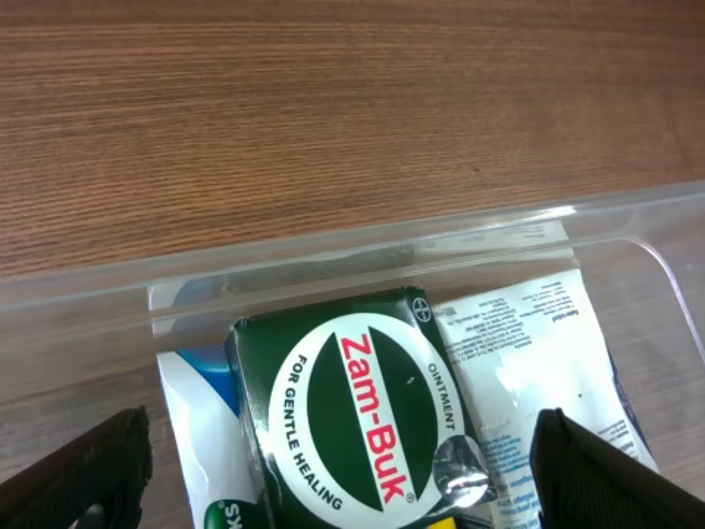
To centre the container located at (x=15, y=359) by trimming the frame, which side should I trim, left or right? right
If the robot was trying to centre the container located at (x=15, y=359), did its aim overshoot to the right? yes
